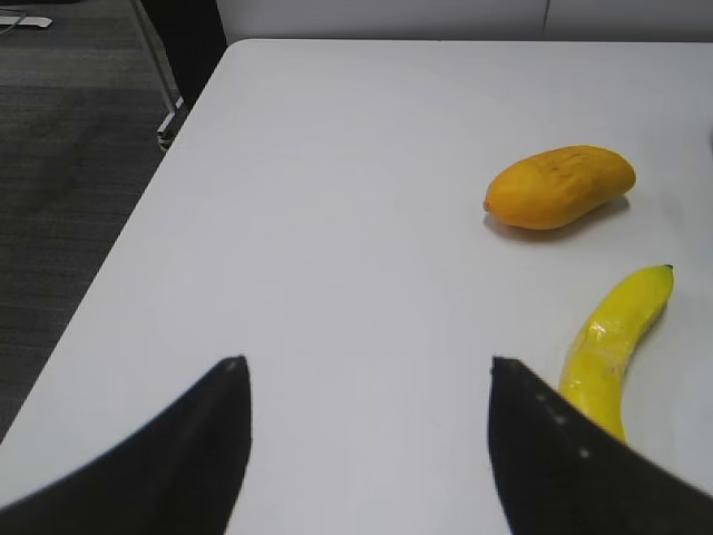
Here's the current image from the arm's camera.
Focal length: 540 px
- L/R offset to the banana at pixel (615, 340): Right 0.148 meters.
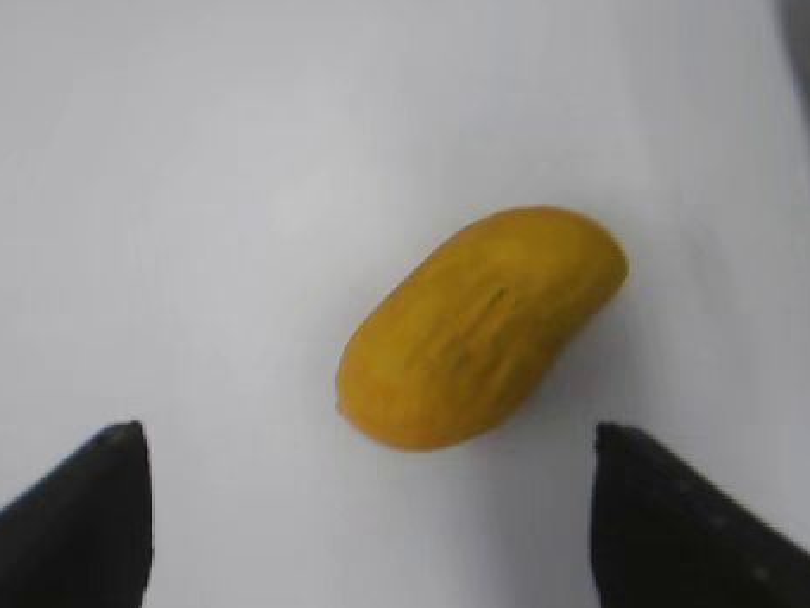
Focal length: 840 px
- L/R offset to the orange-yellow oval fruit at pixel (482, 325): Right 0.040 meters.
